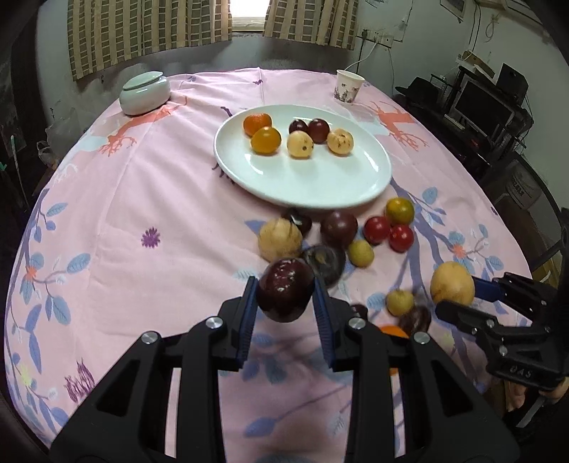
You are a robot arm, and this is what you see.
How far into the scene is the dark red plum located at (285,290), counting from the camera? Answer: The dark red plum located at (285,290) has a depth from the camera of 0.099 m.
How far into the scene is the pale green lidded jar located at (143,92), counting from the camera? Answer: The pale green lidded jar located at (143,92) has a depth from the camera of 0.354 m.
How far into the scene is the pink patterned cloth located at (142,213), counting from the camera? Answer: The pink patterned cloth located at (142,213) has a depth from the camera of 0.228 m.
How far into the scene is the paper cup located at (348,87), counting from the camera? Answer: The paper cup located at (348,87) has a depth from the camera of 0.437 m.
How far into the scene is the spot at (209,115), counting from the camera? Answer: The spot at (209,115) has a depth from the camera of 0.382 m.
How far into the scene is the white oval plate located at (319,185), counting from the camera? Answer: The white oval plate located at (319,185) has a depth from the camera of 0.278 m.
